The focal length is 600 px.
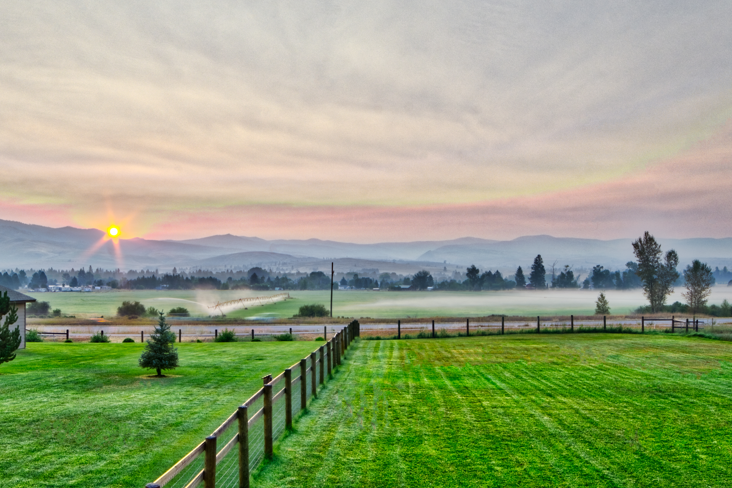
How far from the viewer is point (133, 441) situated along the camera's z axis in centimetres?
993

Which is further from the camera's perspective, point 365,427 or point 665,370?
point 665,370

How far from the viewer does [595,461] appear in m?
9.00

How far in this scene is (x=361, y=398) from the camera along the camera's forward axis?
14.1m

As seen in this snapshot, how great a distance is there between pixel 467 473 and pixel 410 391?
6838 mm

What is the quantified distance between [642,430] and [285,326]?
49191 mm

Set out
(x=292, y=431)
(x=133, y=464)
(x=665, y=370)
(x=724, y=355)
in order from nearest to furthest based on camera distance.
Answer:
1. (x=133, y=464)
2. (x=292, y=431)
3. (x=665, y=370)
4. (x=724, y=355)

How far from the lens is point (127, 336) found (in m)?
43.8

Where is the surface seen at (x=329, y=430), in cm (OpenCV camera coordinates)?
(-68, 339, 1079)

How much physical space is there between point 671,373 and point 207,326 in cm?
4818

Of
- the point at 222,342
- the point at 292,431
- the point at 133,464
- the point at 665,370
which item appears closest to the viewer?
the point at 133,464

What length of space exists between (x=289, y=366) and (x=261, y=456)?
38.0 ft

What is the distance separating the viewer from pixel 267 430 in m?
8.78

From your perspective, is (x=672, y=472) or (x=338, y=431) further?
(x=338, y=431)

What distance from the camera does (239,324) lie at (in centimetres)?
6407

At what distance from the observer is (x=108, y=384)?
16267mm

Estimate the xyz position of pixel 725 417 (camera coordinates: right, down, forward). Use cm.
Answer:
(667, 330, 1212)

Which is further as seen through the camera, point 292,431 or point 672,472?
point 292,431

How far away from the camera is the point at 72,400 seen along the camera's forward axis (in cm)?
1372

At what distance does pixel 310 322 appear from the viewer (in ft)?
212

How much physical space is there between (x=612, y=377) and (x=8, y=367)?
1979 centimetres

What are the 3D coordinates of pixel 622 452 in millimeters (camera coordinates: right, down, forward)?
(3812, 3162, 9508)

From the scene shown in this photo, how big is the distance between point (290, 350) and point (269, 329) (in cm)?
2820
